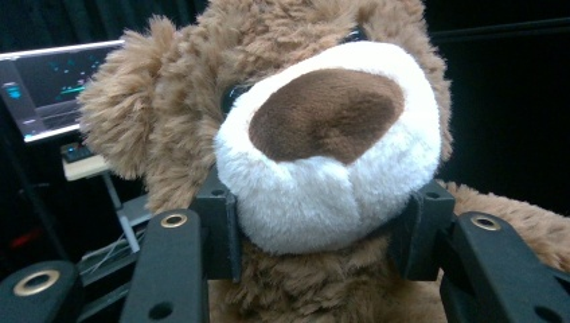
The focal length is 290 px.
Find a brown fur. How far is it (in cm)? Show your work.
Location: (331, 112)
Opposite edges: (256, 113), (396, 119)
Size in the image = sqrt((396 - 256)^2 + (119 - 113)^2) = 140 px
Real size: about 3.9 cm
Depth = focal length * real size / size in the image = 290 * 3.9 / 140 = 8.1 cm
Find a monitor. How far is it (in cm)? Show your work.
Location: (46, 74)
Opposite edges: (58, 47), (68, 131)
Size in the image = sqrt((68 - 58)^2 + (131 - 47)^2) = 85 px
Real size: about 36.0 cm
Depth = focal length * real size / size in the image = 290 * 36.0 / 85 = 122.8 cm
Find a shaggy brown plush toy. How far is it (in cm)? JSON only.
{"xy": [289, 92], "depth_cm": 8.4}
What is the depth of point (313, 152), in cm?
7.9
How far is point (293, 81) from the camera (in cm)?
8.6
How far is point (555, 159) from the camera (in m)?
1.066
